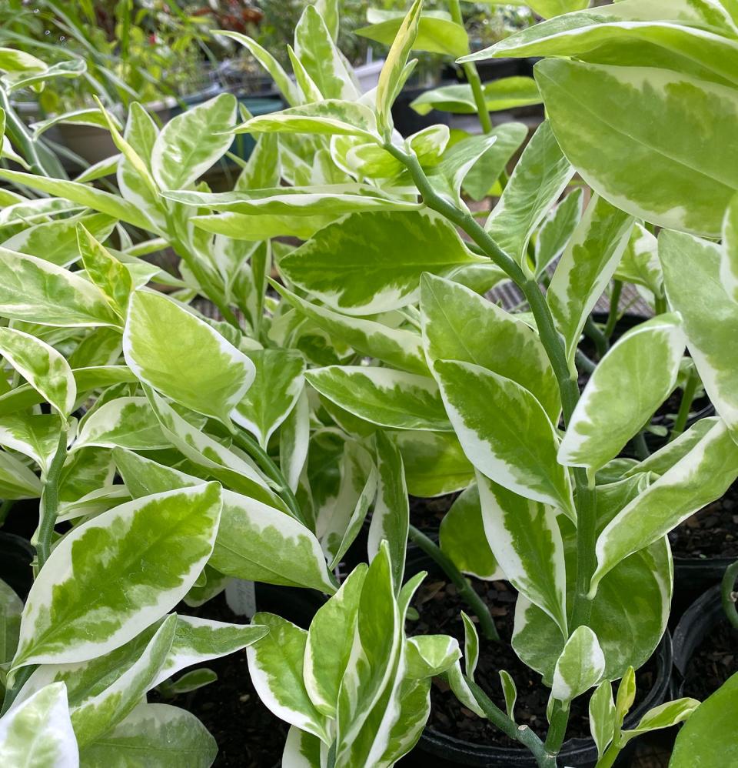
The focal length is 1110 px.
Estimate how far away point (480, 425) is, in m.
0.416
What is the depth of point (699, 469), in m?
0.371
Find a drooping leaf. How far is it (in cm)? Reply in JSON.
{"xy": [114, 576], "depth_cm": 41.1}
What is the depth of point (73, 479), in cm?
50.2
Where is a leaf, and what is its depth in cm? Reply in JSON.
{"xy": [241, 531], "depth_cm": 42.5}
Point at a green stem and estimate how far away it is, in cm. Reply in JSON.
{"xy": [553, 358], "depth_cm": 42.1}
